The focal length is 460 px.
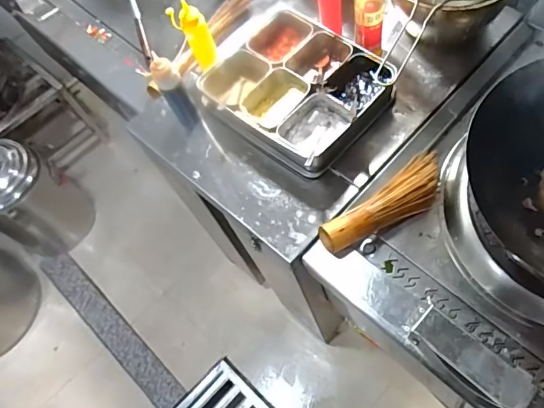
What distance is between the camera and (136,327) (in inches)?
63.50

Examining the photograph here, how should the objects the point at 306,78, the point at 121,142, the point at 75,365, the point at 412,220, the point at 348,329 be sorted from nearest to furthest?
the point at 412,220, the point at 306,78, the point at 348,329, the point at 75,365, the point at 121,142

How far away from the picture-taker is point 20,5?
125.0cm

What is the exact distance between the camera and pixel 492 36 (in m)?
0.978

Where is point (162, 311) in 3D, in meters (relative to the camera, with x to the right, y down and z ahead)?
(-0.356, 0.364, 1.610)

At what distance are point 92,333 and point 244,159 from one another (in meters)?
1.018

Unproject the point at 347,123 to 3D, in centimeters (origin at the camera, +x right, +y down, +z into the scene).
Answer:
(14.9, -15.5, 87.9)

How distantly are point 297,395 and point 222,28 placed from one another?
3.536 feet

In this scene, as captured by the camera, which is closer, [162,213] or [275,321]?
[275,321]

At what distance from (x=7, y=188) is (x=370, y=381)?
50.13 inches

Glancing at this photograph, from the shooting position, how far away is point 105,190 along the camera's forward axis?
5.917 feet

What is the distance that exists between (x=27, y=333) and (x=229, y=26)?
4.017ft

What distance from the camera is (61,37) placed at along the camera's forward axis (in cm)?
130.1

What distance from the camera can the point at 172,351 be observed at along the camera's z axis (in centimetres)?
154.3

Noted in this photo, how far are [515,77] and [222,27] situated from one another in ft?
2.268

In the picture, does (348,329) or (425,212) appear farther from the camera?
(348,329)

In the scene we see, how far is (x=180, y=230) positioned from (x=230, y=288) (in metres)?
0.297

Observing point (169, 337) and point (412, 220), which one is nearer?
point (412, 220)

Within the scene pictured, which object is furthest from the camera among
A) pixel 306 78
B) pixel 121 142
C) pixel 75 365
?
pixel 121 142

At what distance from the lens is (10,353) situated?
5.343ft

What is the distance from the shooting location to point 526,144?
30.30 inches

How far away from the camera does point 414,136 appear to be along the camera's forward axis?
0.902 metres

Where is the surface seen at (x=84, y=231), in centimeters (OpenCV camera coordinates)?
(-65.3, 10.2, 175.9)
